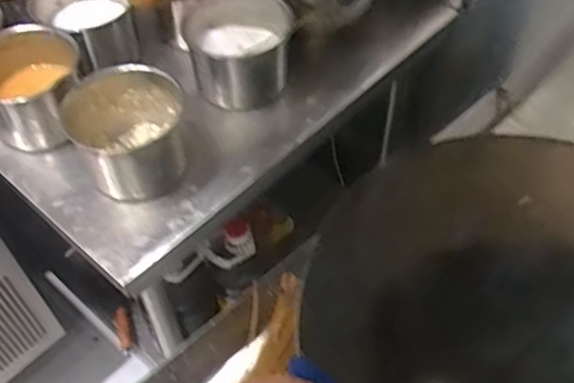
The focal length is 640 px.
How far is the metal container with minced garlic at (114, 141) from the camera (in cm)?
93.7
